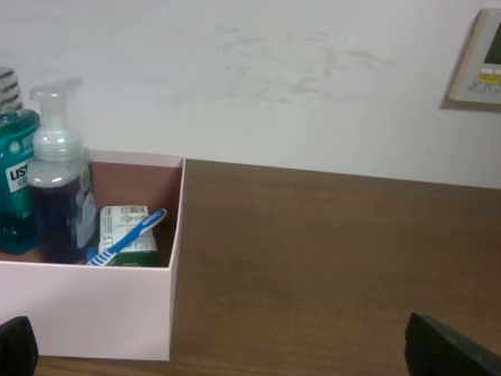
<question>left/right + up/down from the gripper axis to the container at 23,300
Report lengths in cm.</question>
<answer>Move the gripper 12.8 cm to the left and 9.1 cm down.</answer>
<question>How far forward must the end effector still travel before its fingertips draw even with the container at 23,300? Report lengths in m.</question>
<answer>Roughly 0.124 m.</answer>
